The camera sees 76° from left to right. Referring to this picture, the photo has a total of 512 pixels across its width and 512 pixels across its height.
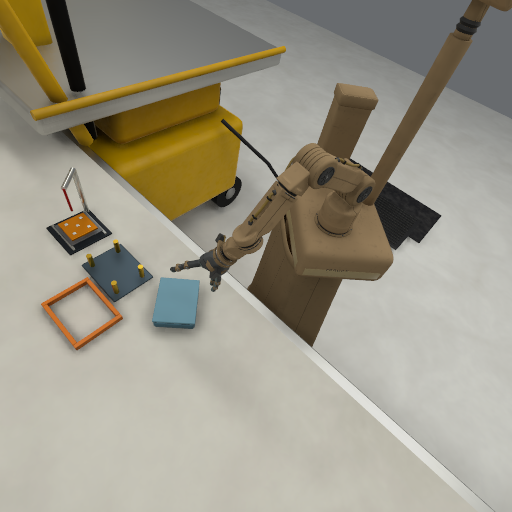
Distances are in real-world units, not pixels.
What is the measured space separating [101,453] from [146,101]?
4.356 feet

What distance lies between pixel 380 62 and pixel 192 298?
217.21 inches

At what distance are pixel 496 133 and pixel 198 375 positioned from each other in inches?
195.08

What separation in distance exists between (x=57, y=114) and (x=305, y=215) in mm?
967

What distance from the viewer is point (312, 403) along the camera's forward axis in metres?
0.887

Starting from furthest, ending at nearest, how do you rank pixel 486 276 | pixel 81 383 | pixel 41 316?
pixel 486 276
pixel 41 316
pixel 81 383

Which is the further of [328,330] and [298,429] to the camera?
[328,330]

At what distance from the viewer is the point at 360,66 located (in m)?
4.770

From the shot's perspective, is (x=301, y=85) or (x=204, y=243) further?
(x=301, y=85)

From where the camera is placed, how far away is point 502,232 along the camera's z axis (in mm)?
2896

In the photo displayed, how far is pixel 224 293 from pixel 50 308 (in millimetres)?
502

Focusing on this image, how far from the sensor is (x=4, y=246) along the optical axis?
102.4cm

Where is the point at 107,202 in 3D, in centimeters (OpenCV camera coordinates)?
(-55.3, -19.9, 120.8)

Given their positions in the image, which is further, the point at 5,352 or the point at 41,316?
the point at 41,316

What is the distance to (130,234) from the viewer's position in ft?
3.725

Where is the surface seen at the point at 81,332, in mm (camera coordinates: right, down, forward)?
(-484, 212, 901)

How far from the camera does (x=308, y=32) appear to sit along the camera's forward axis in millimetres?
5306

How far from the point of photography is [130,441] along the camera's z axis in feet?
2.509

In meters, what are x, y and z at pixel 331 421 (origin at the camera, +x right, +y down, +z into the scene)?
(0.202, 0.442, 0.867)

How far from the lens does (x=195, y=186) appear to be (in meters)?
2.011

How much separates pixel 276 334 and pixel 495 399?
1.729 m

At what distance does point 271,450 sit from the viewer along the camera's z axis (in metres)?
0.802

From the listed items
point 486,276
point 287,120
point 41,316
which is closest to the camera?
point 41,316
